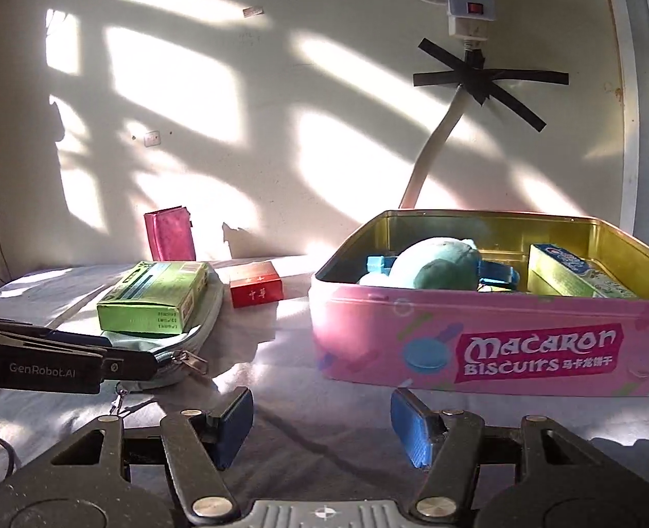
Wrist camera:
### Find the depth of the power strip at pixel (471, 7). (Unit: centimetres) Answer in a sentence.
The power strip at pixel (471, 7) is at a depth of 37.2 centimetres.

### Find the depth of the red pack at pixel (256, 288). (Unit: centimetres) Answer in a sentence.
The red pack at pixel (256, 288) is at a depth of 40.4 centimetres.

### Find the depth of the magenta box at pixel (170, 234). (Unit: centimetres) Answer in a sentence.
The magenta box at pixel (170, 234) is at a depth of 53.8 centimetres.

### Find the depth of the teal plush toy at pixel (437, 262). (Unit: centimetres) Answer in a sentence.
The teal plush toy at pixel (437, 262) is at a depth of 24.2 centimetres.

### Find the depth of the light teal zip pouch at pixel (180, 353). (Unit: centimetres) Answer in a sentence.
The light teal zip pouch at pixel (180, 353) is at a depth of 27.0 centimetres.

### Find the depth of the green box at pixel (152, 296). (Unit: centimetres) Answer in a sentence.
The green box at pixel (152, 296) is at a depth of 30.2 centimetres.

